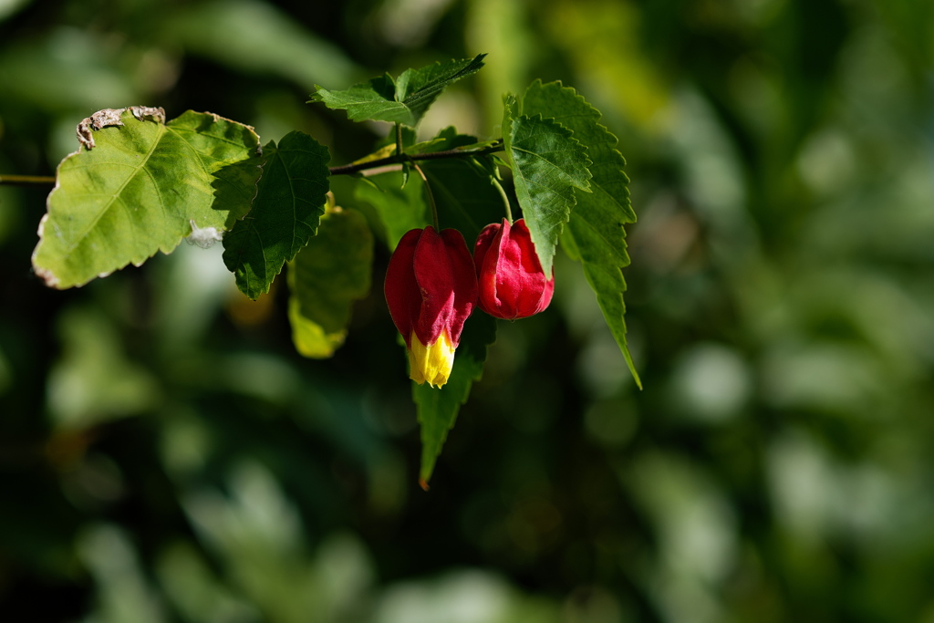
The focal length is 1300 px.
The estimated depth of the stem at (413, 157) from the camera is 34.2 cm.
The distance between the camera and the yellow petal at (431, 360) comes out to 33.6 cm.
Relative to the camera, the green leaf at (595, 206) sits at a depth of 32.8 cm.
distance from the yellow petal at (431, 360) to the stem at (413, 157) is roughly 5.4 cm
Seen from the camera, the spot at (192, 168) lies at a depth of 31.6 cm.
Along the camera's viewing axis, the spot at (303, 221) is 31.5 cm out.
From where the picture was taken, the spot at (301, 195) is about 31.9 cm away.
